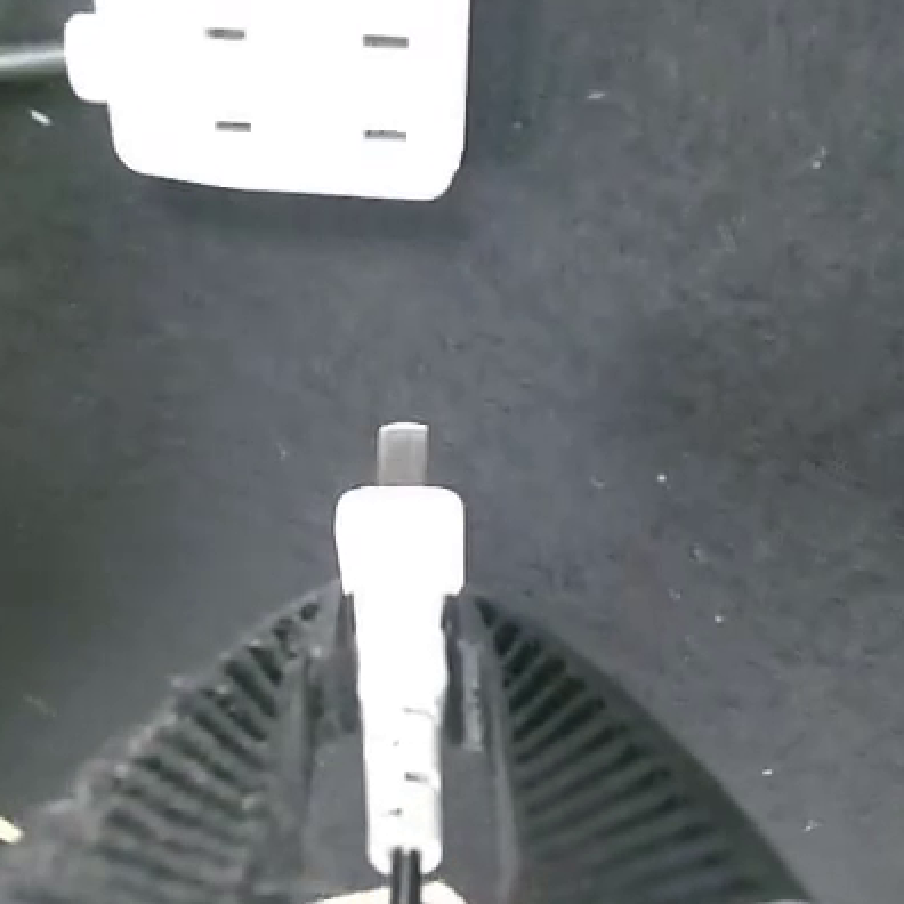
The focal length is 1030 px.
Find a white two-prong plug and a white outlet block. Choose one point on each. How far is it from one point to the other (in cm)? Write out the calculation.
White two-prong plug: at (396, 558), depth: about 12.5 cm
White outlet block: at (277, 99), depth: about 13.7 cm
Gap across the image: about 6.2 cm
Depth gap = 13.7 - 12.5 = 1.2 cm
Straight-line distance = sqrt(gap across the image^2 + depth gap^2) = sqrt(6.2^2 + 1.2^2) = 6.3 cm
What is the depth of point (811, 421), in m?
0.177
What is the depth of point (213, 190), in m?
0.164
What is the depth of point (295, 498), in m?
0.189
